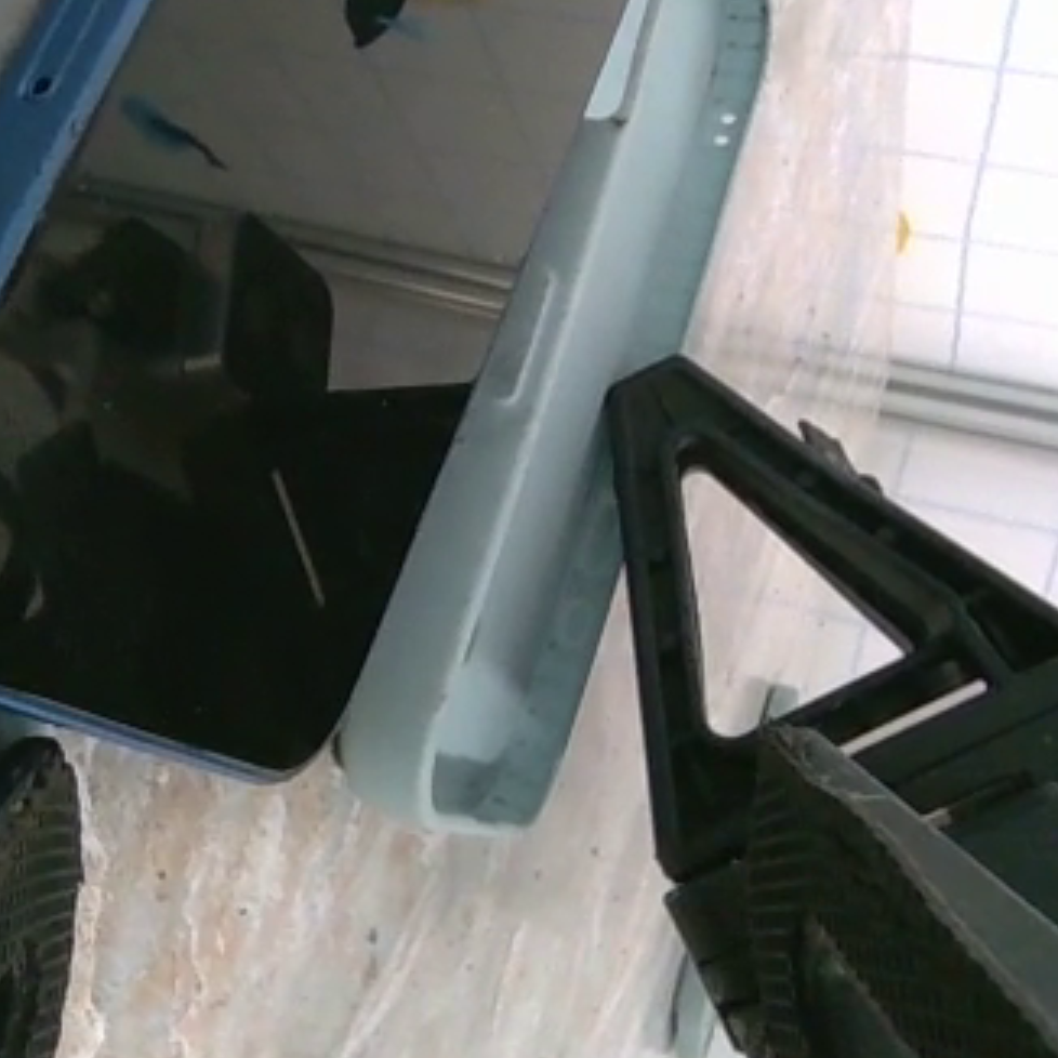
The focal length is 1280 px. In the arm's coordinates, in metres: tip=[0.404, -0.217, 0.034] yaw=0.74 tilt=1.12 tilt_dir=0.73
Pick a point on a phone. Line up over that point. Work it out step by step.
Phone: at (339, 235)
Where the gripper would land: (188, 719)
Error right in the picture ≈ 0.027 m
Error up in the picture ≈ 0.032 m
Picture right, in the arm's axes = (cos(yaw), sin(yaw)) = (cos(0.74), sin(0.74)) = (0.738, 0.674)
Picture up, in the arm's axes = (-sin(yaw), cos(yaw)) = (-0.674, 0.738)
Move = error right · picture right + error up · picture up = 0.027 · (0.738, 0.674) + 0.032 · (-0.674, 0.738) = (-0.002, 0.042) m
Goal = tip + move = (0.404, -0.217) + (-0.002, 0.042) = (0.402, -0.175) m
Length of the move = √((-0.002)² + 0.042²) = 0.042 m
Lined up already (within 0.02 m)? 0.042 ≥ 0.02, so no
